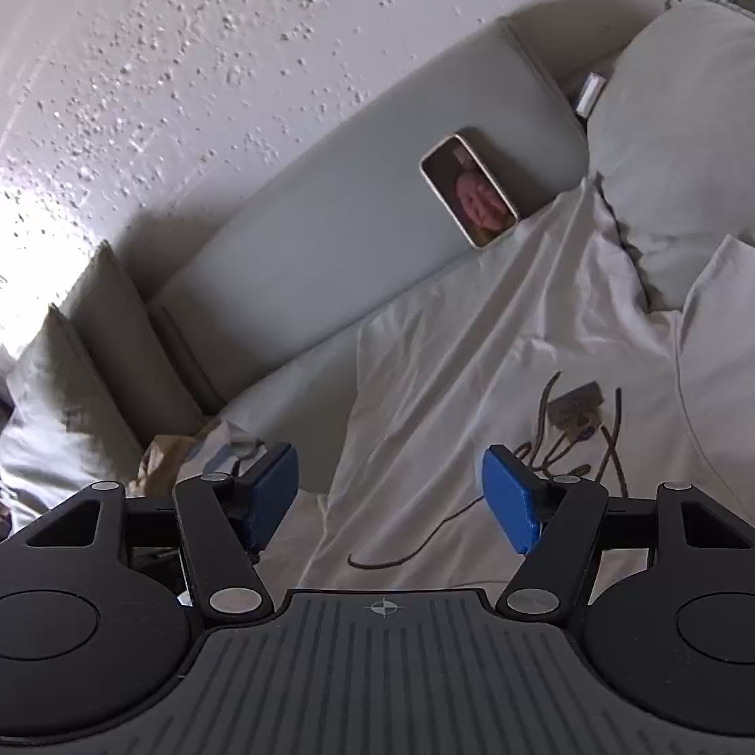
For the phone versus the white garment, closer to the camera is the white garment.
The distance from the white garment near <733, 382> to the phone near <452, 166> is 18.0 inches.
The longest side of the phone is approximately 5.7 inches.
